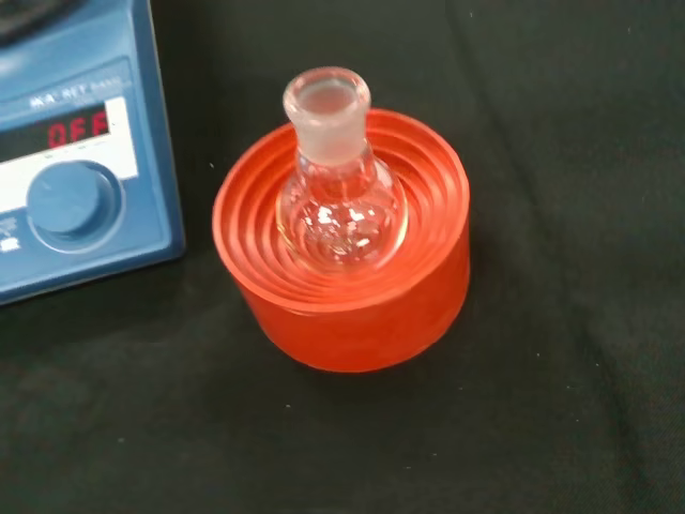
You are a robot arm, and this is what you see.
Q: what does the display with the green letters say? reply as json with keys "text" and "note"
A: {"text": "OFF", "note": "the letters are red, not green"}
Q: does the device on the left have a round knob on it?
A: yes, there's a round blue knob on its front panel.
Q: Which sits closer to the camera, the point at column 476, row 82 or the point at column 227, row 387, in this frame?
A: The point at column 227, row 387
Q: What is the distance between the camera and the round-bottom flask near column 339, row 194 in mm? A rough figure will do.
A: About 225 mm
Q: Which is further into the scene, the point at column 282, row 310 or the point at column 658, row 127?
A: The point at column 658, row 127
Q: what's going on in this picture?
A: a clear glass round-bottom flask sits in a ridged red-orange stand on a dark surface, with part of a blue device with a digital display at the left.
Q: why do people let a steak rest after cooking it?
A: resting helps the meat hold on to its juices so less runs out when you cut it.
